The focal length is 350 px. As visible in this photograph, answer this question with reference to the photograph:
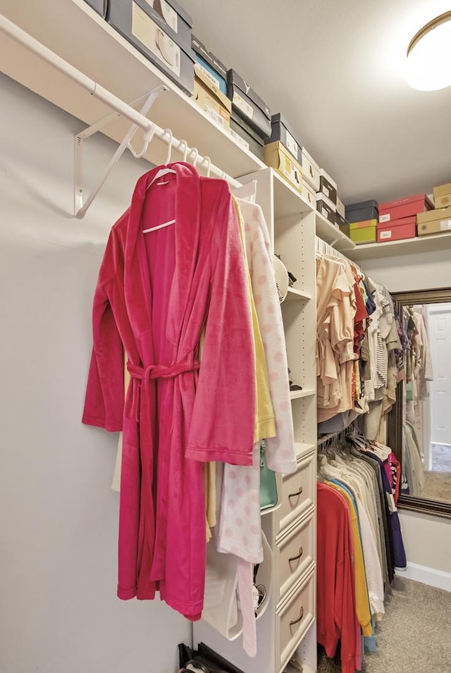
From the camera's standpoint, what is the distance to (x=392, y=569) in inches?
81.5

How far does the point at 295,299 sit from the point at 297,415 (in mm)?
534

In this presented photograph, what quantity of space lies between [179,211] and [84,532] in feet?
3.19

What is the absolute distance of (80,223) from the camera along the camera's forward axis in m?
1.07

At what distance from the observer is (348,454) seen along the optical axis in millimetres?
2156

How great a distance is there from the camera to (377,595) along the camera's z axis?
5.23 ft

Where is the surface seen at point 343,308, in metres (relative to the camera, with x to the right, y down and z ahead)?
(0.54, -0.13, 1.58)

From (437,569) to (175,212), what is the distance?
9.34ft

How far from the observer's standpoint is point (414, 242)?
223 centimetres

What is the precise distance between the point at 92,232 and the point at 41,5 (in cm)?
53

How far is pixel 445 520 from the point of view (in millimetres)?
2379

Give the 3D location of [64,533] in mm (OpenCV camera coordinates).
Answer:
(-463, 567, 999)

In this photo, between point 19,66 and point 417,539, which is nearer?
point 19,66

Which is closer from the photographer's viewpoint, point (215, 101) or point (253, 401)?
point (253, 401)

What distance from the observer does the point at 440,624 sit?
193 cm

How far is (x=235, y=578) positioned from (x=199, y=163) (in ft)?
3.84

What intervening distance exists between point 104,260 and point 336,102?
130 cm

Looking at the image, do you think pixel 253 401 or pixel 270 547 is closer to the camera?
pixel 253 401

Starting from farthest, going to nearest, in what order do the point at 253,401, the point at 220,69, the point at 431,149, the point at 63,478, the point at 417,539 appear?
1. the point at 417,539
2. the point at 431,149
3. the point at 220,69
4. the point at 63,478
5. the point at 253,401

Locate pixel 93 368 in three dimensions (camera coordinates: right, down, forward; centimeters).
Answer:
(-40, 10, 104)

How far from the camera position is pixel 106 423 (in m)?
1.01

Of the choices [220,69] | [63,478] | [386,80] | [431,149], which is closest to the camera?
[63,478]

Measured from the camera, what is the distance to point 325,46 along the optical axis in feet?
4.13
